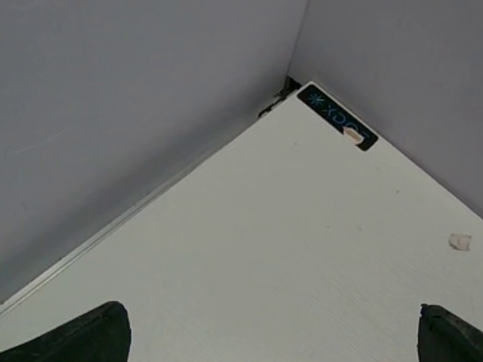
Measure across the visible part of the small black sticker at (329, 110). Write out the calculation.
Physical size: about 11.1 cm
Opposite edges: (304, 89), (372, 145)
Apparent size = sqrt((372 - 304)^2 + (145 - 89)^2) = 88 px
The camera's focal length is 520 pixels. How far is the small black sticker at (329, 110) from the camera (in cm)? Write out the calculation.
Distance = focal length * physical size / apparent size = 520 * 11.1 / 88 = 65.6 cm
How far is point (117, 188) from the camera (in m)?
0.523
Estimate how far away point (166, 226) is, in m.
0.518
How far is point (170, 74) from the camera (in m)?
0.468
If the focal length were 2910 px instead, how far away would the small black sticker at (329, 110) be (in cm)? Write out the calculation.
Distance = focal length * physical size / apparent size = 2910 * 11.1 / 88 = 367.1 cm
